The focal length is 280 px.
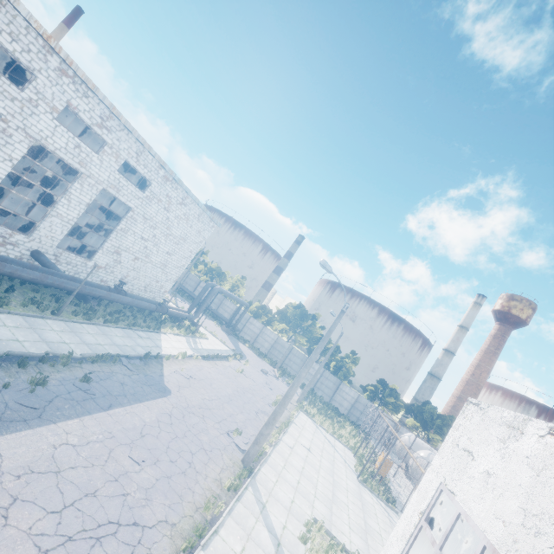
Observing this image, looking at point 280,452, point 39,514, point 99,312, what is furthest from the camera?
point 99,312

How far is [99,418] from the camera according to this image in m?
9.82

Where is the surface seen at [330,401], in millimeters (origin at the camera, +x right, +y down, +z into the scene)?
(7766, 18120, 40406)

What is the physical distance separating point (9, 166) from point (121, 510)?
17.2 metres

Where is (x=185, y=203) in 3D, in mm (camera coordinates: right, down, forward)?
(-8675, -6948, 26312)

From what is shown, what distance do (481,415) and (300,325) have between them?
35.8 metres

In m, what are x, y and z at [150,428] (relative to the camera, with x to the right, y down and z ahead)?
(-5.05, 6.02, 11.04)

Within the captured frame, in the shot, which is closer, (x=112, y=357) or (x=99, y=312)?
(x=112, y=357)

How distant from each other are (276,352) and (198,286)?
60.4 feet

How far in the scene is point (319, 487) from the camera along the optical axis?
50.4ft

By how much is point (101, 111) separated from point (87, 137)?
12.8m

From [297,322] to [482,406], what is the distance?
36.2m

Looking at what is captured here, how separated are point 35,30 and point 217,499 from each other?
70.6ft

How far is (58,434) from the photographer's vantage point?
26.9 feet

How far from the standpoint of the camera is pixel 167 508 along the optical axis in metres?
8.24

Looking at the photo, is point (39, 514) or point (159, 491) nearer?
point (39, 514)

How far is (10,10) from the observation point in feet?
39.4

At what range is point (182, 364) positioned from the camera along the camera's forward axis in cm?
1908

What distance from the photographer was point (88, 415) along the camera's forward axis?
964 centimetres

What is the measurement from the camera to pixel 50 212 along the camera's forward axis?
17.3 meters

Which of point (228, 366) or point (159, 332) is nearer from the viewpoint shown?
point (159, 332)

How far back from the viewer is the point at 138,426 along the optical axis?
10.7m

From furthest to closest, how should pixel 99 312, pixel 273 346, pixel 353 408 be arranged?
pixel 273 346 → pixel 353 408 → pixel 99 312
